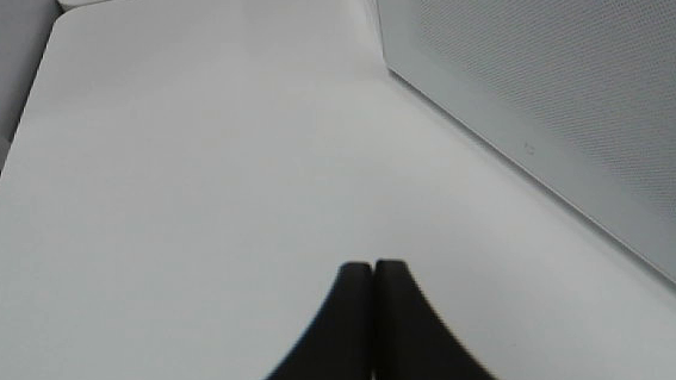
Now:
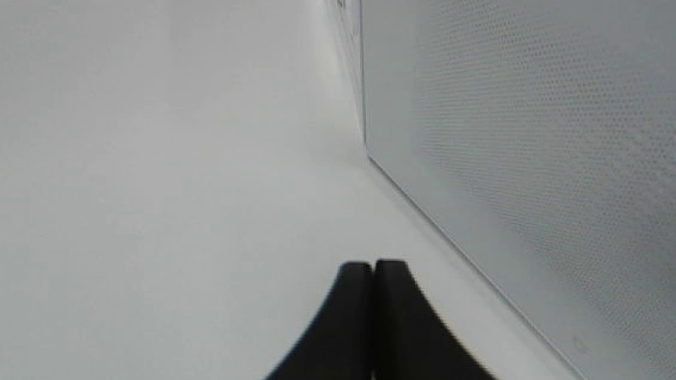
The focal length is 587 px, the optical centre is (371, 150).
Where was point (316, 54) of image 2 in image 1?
[349, 14]
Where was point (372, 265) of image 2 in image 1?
on the gripper
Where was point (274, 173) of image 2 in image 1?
[319, 87]
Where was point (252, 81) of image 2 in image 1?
[302, 34]
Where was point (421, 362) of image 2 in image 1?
on the gripper
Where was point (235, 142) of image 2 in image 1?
[290, 71]
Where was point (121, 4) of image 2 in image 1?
out of view
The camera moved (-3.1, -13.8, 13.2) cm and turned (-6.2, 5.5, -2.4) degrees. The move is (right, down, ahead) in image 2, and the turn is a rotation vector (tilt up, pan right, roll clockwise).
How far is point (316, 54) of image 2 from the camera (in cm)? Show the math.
Match in image 1: (349, 14)
Lens distortion: small
Without the rotation = (349, 14) rotated by (6.2, -5.5, 2.4) degrees = (298, -58)
Disparity in y = -58 − 54 = -112 px
Pixels from centre = -58 − 150 = -208 px
Depth = (focal length × move down − pixels from centre × move ahead) / disparity = (587 × (-13.8) − (-208) × 13.2) / (-112) = (-8100.6 − (-2745.6)) / (-112) = -5355 / (-112) = 47.8 cm
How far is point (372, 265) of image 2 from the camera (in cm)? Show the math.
Match in image 1: it moves with the camera, so can't triangulate
Depth by eye ≈ 36.5 cm
